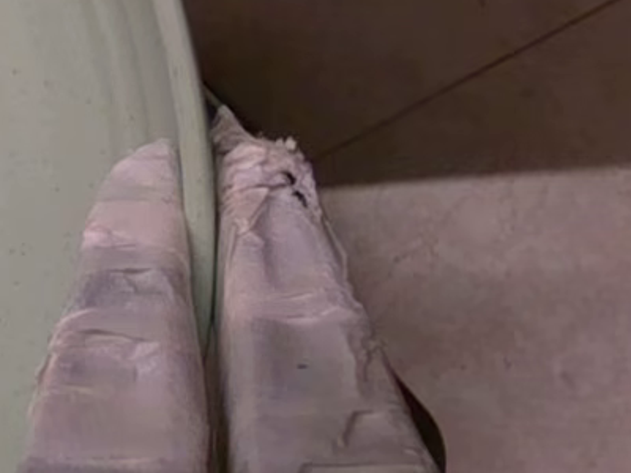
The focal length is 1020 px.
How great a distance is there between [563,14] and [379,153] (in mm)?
135

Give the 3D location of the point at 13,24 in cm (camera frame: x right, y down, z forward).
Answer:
(-4.5, -3.2, 14.7)

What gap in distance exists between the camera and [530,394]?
0.684 meters

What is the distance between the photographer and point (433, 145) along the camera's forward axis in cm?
66.7

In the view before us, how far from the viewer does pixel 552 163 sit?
65.9 cm

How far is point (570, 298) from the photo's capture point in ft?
2.199

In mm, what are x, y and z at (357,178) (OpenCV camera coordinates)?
(24, -38, 677)

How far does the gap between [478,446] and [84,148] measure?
581mm

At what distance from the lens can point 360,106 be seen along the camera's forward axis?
66.9 centimetres

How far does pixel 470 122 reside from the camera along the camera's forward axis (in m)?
0.661

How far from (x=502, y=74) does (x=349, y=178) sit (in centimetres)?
11.2

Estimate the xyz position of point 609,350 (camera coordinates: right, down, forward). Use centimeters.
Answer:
(17.5, 7.0, 67.2)

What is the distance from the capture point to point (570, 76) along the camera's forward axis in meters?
0.649

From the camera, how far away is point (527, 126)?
65.7 centimetres

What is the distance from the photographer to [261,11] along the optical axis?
66.8 centimetres

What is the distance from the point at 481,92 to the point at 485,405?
20.0cm
